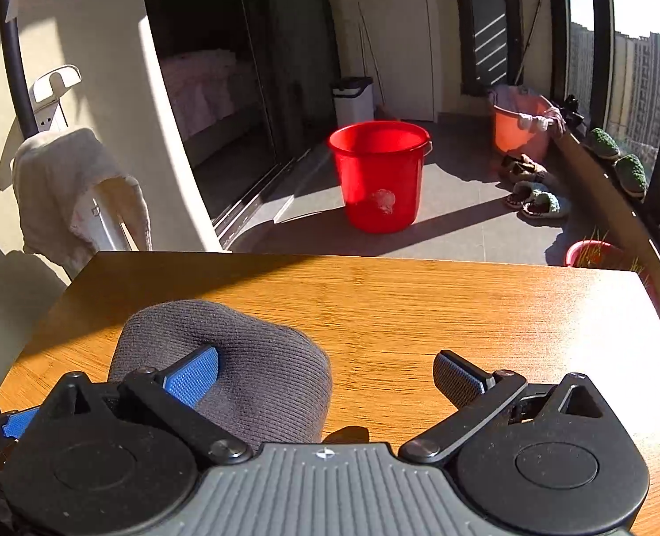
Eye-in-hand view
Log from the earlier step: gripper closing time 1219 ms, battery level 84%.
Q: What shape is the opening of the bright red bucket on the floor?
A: The opening of the bucket is round.
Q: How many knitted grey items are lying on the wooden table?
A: One
Q: Which one is deeper in the image, the red bucket @ 382,177 or the orange tub @ 519,124?
A: My answer is the orange tub.
Q: Estimate the distance from the camera to the white towel @ 70,190. [meters]
A: 0.295 m from the camera.
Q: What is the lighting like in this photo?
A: Bright sunlight with strong shadows
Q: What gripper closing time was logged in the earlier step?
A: 1219 ms
Q: Please report the distance between the lens and the wooden table @ 411,309. [meters]
A: Its depth is about 0.223 m.
